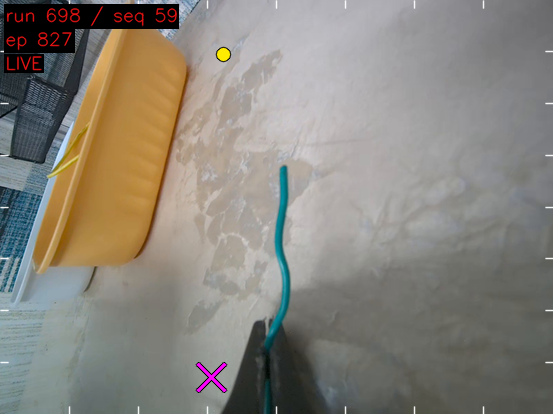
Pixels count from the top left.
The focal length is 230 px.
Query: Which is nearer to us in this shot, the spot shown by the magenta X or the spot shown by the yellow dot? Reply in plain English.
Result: Looks like the spot shown by the magenta X.
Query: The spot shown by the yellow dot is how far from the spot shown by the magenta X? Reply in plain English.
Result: Approximately 8.8 in.
